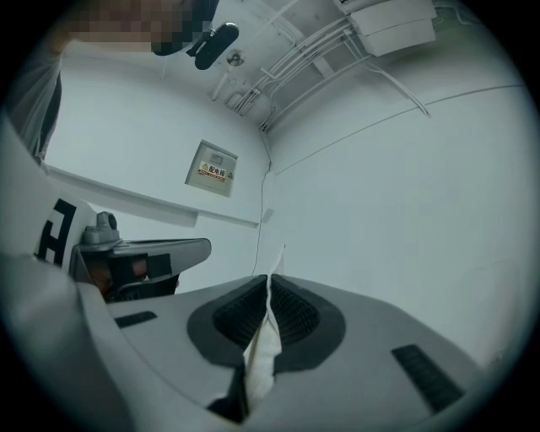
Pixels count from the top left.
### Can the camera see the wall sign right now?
Yes

